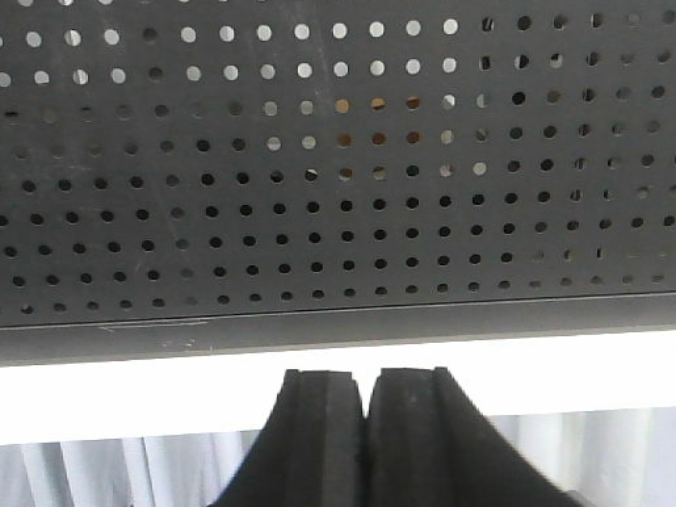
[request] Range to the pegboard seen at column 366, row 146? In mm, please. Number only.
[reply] 302
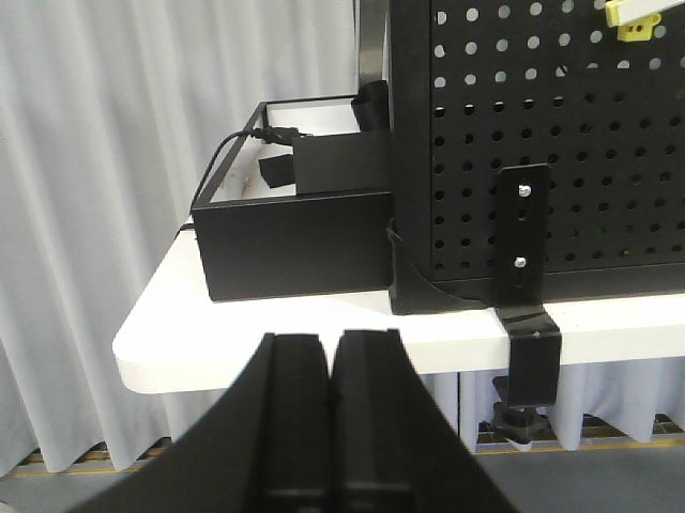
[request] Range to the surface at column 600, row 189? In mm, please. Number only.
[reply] 309
